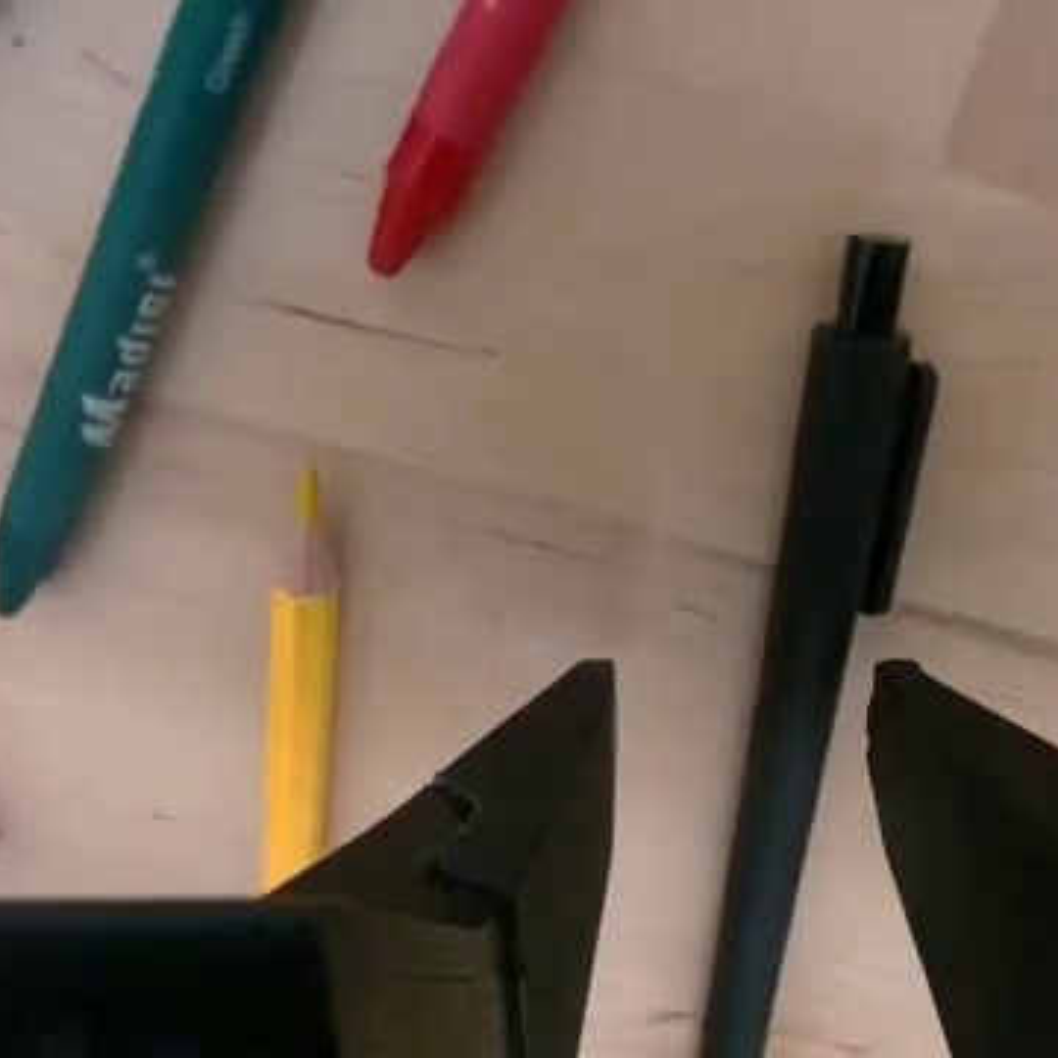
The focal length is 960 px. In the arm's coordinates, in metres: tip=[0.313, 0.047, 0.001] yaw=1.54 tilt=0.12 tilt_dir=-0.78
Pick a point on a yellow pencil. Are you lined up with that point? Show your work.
Yellow pencil: pixel (298, 692)
Going straight down, the gripper lands at: (753, 670)
Error right in the image: about -0.055 m
Error up in the image: about -0.003 m
Image right, in the arm's axes = (cos(yaw), sin(yaw)) = (cos(1.54), sin(1.54)) = (0.031, 1.000)
Image up, in the arm's axes = (-sin(yaw), cos(yaw)) = (-1.000, 0.031)
Move = error right * image right + error up * image up = -0.055 * (0.031, 1.000) + (-0.003) * (-1.000, 0.031) = (0.001, -0.055) m
Goal = tip + move = (0.313, 0.047) + (0.001, -0.055) = (0.314, -0.008) m
Distance to move = sqrt(0.001^2 + (-0.055)^2) = 0.055 m
Lined up (within 0.02 m)? 0.055 >= 0.02, so no
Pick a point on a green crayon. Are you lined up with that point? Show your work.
Green crayon: pixel (127, 310)
Going straight down, the gripper lands at: (753, 670)
Error right in the image: about -0.065 m
Error up in the image: about 0.043 m
Image right, in the arm's axes = (cos(yaw), sin(yaw)) = (cos(1.54), sin(1.54)) = (0.031, 1.000)
Image up, in the arm's axes = (-sin(yaw), cos(yaw)) = (-1.000, 0.031)
Move = error right * image right + error up * image up = -0.065 * (0.031, 1.000) + 0.043 * (-1.000, 0.031) = (-0.045, -0.064) m
Goal = tip + move = (0.313, 0.047) + (-0.045, -0.064) = (0.268, -0.017) m
Distance to move = sqrt((-0.045)^2 + (-0.064)^2) = 0.078 m
Lined up (within 0.02 m)? 0.078 >= 0.02, so no
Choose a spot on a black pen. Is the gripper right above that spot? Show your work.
Black pen: pixel (818, 530)
Going straight down, the gripper lands at: (753, 670)
Error right in the image: about 0.006 m
Error up in the image: about 0.019 m
Image right, in the arm's axes = (cos(yaw), sin(yaw)) = (cos(1.54), sin(1.54)) = (0.031, 1.000)
Image up, in the arm's axes = (-sin(yaw), cos(yaw)) = (-1.000, 0.031)
Move = error right * image right + error up * image up = 0.006 * (0.031, 1.000) + 0.019 * (-1.000, 0.031) = (-0.019, 0.007) m
Goal = tip + move = (0.313, 0.047) + (-0.019, 0.007) = (0.294, 0.054) m
Distance to move = sqrt((-0.019)^2 + 0.007^2) = 0.02025 m
Lined up (within 0.02 m)? 0.02025 >= 0.02, so no
